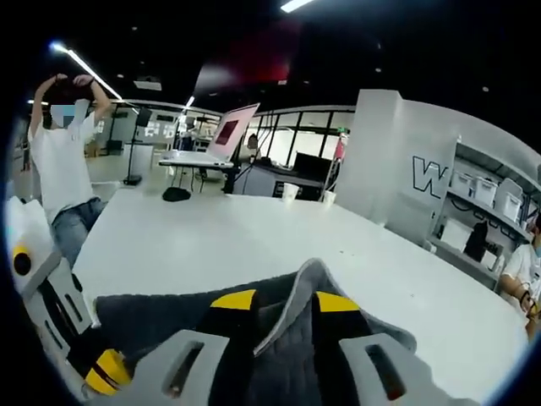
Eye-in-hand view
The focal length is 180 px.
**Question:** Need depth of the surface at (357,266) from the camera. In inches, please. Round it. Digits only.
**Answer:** 16

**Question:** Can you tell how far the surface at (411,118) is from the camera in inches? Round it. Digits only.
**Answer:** 73

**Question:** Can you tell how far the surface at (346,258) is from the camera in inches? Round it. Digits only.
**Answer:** 17

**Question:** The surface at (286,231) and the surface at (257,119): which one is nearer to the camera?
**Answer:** surface at (286,231)

